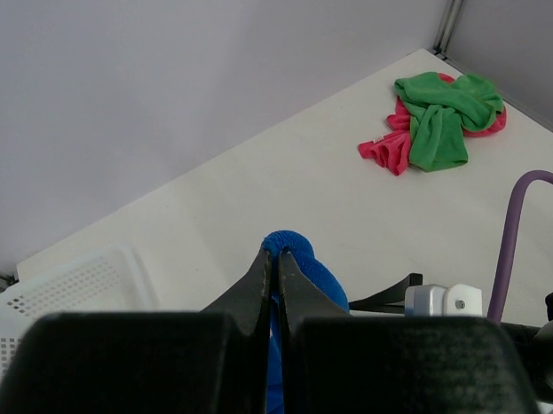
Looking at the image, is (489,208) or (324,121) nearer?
(489,208)

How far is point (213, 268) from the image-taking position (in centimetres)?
65.2

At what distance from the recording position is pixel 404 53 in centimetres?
89.9

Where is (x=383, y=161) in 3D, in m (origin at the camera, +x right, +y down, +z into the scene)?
(0.226, -0.095, 0.729)

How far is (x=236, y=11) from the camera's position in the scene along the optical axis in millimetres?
573

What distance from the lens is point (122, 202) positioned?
731 mm

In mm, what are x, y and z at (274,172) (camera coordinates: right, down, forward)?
(-4, -75, 752)

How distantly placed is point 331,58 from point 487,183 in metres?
0.421

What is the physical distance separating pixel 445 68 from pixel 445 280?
56.9cm

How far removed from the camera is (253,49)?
0.642 meters

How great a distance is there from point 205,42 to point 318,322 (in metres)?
0.629

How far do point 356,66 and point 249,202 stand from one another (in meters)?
0.427

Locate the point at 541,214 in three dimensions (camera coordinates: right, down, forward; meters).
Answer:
(0.500, 0.013, 0.644)

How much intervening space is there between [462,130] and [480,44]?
281 millimetres

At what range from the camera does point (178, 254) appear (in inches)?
26.48

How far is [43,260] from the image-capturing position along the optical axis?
2.278 ft

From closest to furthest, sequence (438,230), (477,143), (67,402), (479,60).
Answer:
1. (67,402)
2. (438,230)
3. (477,143)
4. (479,60)

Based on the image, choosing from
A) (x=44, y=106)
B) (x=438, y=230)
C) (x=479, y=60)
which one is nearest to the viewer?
(x=44, y=106)

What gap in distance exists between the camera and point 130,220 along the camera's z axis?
723 millimetres

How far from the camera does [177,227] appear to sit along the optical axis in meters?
0.704

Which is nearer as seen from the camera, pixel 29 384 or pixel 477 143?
pixel 29 384

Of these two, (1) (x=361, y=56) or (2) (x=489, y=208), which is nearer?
(2) (x=489, y=208)

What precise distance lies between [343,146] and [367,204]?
0.510 feet
